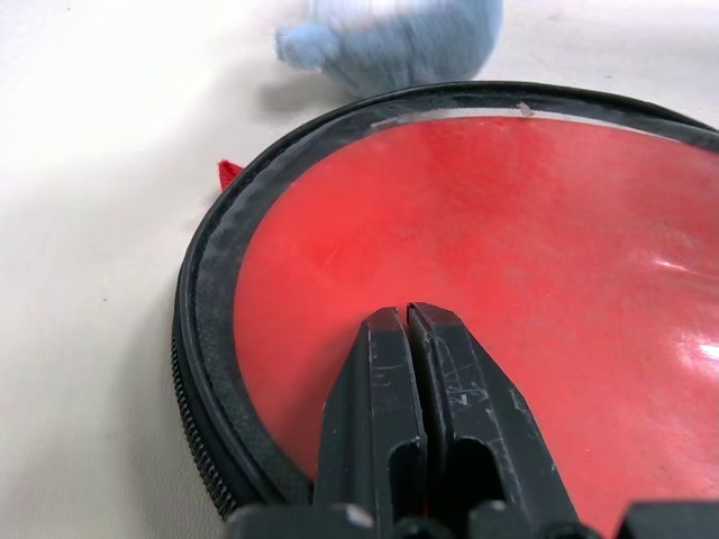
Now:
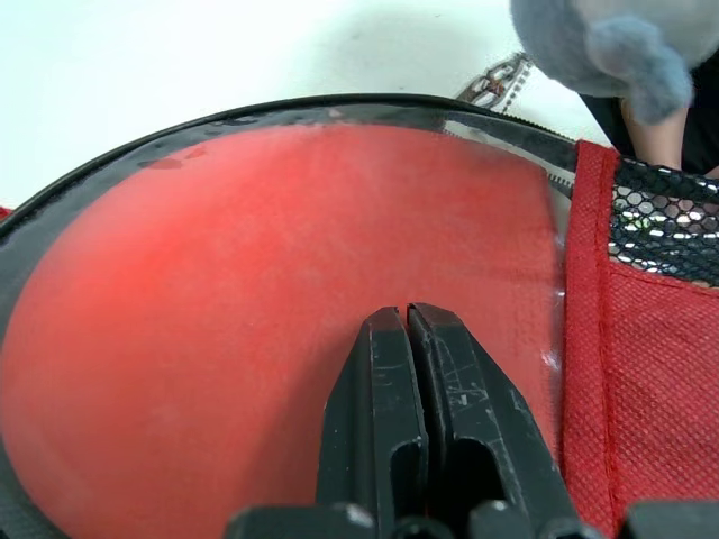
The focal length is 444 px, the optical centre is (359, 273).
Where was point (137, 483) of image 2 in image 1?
hidden
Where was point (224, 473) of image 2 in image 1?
hidden
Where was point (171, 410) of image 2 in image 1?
hidden
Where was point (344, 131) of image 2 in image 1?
[550, 117]
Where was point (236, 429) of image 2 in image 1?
hidden
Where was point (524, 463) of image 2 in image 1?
on the gripper
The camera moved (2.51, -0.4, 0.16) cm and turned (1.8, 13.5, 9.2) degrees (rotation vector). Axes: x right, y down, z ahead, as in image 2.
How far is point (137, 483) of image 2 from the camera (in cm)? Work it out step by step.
Same point in image 1: hidden, so can't triangulate
Estimated depth ≈ 8.8 cm
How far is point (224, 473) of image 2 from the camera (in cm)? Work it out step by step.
Same point in image 1: hidden, so can't triangulate
Estimated depth ≈ 9.0 cm
